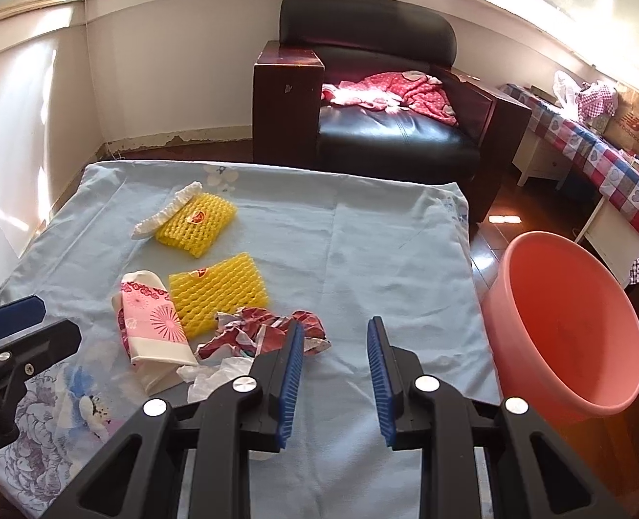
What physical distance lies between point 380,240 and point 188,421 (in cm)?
26.7

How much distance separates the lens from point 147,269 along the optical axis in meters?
0.26

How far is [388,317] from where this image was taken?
24.4 centimetres

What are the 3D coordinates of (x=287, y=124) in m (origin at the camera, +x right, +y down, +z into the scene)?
(-0.090, -0.364, 0.753)

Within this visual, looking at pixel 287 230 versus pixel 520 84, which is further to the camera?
pixel 520 84

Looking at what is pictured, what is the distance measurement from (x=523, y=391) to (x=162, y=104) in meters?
1.70

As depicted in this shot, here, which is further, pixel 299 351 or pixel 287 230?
pixel 287 230

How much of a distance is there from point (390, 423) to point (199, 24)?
1.52 m

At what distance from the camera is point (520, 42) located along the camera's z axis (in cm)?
107.7

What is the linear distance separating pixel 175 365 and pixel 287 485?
10.7 cm

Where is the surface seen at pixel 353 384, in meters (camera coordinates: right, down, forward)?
(0.023, 0.090, 0.202)

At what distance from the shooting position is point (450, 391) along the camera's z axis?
0.236 feet

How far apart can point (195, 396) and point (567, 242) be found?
40.0 cm

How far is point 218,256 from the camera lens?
277 mm

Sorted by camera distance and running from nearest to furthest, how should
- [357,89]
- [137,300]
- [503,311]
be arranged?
[137,300]
[503,311]
[357,89]

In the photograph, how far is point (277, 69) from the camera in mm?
636

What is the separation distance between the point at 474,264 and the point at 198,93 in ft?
4.79

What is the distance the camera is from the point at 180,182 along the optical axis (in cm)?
34.7

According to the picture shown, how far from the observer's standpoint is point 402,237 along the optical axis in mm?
313

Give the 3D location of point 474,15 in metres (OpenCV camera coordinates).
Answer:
(0.771, -1.234, 0.988)

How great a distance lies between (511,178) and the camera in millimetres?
1484

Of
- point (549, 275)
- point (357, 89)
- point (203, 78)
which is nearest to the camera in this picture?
point (549, 275)
